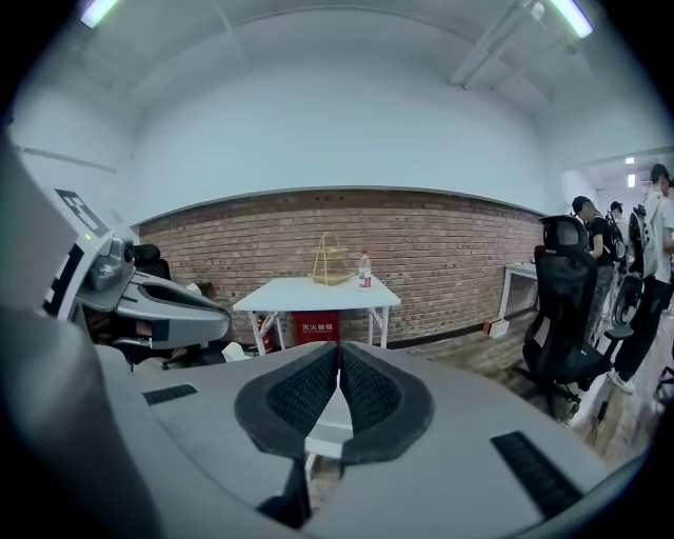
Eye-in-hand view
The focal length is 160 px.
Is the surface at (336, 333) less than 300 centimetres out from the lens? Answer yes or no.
yes
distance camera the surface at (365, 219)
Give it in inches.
Approximately 47 inches.
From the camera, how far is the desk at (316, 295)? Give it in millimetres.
Somewhere near 825 millimetres.
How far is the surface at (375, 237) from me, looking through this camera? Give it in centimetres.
Approximately 123 centimetres.
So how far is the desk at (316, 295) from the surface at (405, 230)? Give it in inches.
Close to 35 inches.
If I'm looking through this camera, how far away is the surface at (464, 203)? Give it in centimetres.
Around 118 centimetres.
